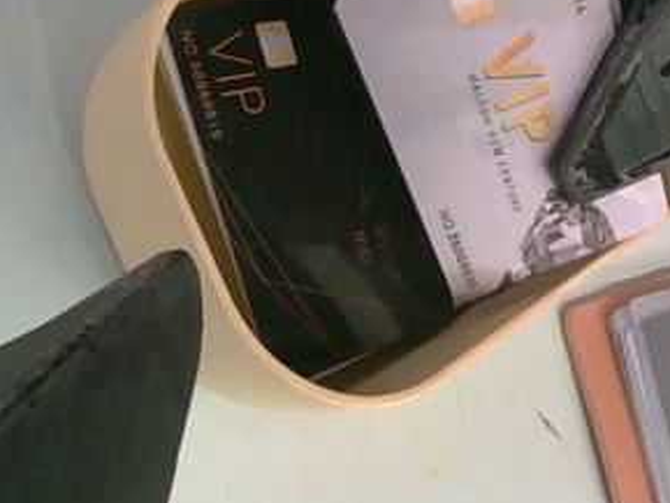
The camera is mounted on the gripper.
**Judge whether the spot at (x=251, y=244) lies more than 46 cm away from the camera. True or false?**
false

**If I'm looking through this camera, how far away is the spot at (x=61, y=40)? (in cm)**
roughly 23 cm

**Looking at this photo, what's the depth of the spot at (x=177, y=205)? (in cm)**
roughly 19 cm

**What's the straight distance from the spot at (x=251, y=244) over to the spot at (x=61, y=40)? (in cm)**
roughly 6 cm

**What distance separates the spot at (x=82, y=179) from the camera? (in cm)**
roughly 23 cm

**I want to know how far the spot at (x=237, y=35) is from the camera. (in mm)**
roughly 225 mm

